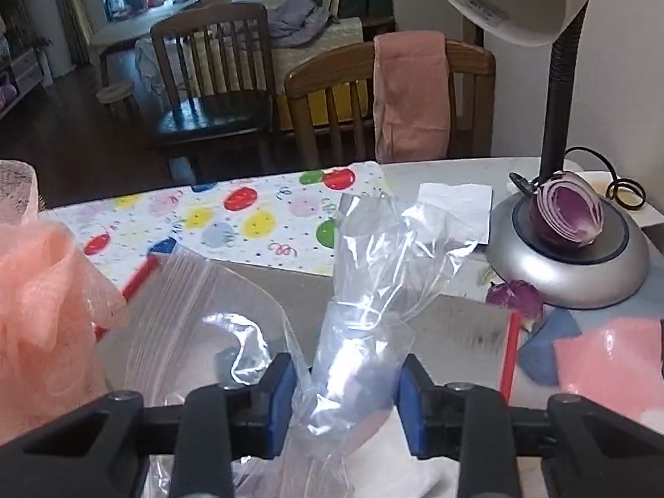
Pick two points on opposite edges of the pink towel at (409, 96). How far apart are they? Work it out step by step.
True span ≈ 15.9 cm
Edge pixels: (374, 97), (449, 95)
Span in the image = √((449 − 374)² + (97 − 95)²) = 75 px
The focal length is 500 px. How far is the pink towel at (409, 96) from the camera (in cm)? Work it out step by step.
Depth = focal length × true span ÷ span in the image = 500 × 15.9 ÷ 75 = 106.0 cm
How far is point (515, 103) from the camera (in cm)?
92.2
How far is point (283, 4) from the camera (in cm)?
183.9
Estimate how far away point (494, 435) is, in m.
0.076
